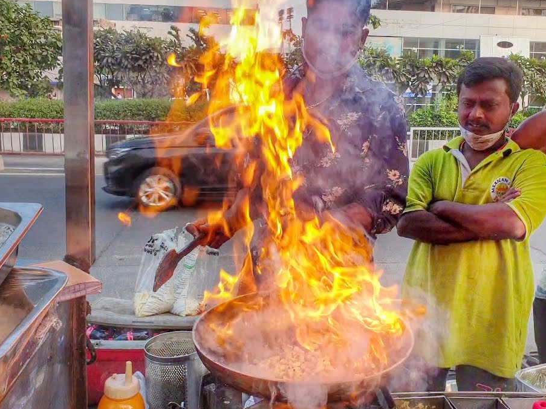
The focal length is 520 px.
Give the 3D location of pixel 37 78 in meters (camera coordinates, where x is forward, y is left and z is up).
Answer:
(18.17, 7.98, 4.30)

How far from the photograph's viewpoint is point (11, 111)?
1729 cm

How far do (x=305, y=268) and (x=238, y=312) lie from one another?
39 cm

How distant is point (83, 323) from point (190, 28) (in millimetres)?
17318

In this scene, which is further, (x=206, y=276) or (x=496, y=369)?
(x=206, y=276)

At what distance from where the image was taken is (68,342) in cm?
282

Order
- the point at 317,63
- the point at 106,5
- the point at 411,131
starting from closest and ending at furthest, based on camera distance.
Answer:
the point at 317,63 → the point at 411,131 → the point at 106,5

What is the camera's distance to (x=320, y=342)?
2.11 metres

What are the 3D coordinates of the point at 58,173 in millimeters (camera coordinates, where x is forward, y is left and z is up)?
(14890, 5963, 879)

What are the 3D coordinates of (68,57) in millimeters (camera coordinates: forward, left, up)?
(3181, 1216, 882)

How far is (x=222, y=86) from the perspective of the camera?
3925 millimetres

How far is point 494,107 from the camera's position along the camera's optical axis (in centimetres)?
262

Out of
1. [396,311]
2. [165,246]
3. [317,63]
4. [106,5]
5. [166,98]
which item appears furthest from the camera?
[106,5]

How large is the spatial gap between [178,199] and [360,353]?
975cm

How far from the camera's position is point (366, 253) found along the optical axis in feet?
8.78

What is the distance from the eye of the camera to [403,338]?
2006mm

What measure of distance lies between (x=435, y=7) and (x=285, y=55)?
31.0m

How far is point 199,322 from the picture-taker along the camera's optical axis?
2.12 m

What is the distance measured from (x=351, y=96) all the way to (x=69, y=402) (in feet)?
7.18

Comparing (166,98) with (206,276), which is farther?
(166,98)

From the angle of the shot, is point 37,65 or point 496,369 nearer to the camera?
point 496,369

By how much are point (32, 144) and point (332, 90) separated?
15902 mm

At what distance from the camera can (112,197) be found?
12.4 metres
